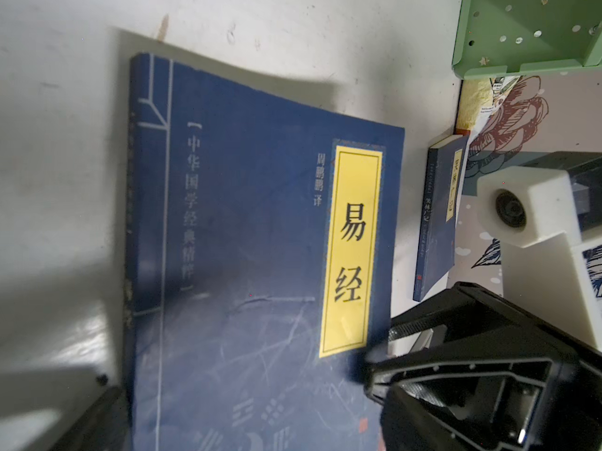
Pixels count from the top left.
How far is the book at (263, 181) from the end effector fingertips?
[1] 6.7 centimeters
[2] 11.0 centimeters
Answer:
1
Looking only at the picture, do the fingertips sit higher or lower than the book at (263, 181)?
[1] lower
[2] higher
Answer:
1
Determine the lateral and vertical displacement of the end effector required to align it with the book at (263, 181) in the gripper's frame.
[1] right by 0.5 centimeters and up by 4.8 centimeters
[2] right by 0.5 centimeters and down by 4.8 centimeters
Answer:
1
